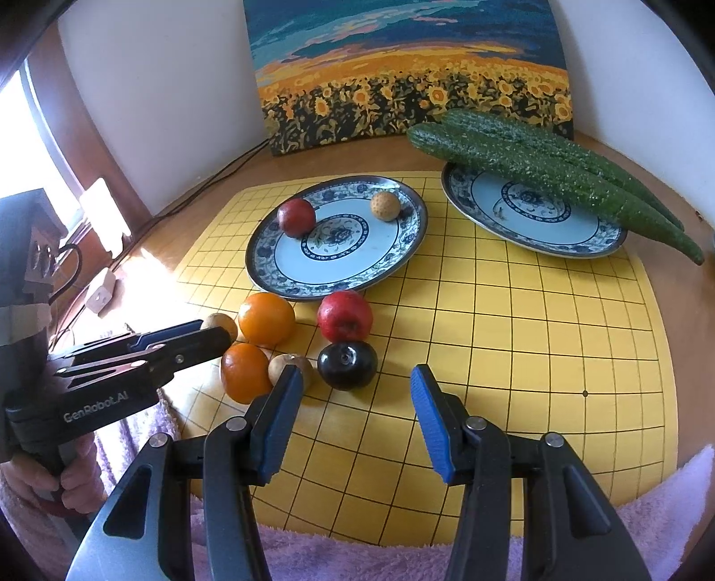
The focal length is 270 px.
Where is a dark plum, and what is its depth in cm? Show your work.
Pixel: (347, 364)
Edges: (317, 365), (377, 365)
Apparent size = 377 - 317 = 60 px
Actual size ≈ 2.9 cm
Depth = focal length · actual size / apparent size = 270 · 2.9 / 60 = 13.1 cm
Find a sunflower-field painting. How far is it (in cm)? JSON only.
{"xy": [402, 81], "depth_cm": 29.5}
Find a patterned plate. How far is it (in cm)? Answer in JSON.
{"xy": [393, 264], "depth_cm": 17.4}
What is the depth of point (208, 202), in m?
0.367
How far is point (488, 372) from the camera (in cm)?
13.0
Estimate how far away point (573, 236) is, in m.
0.161
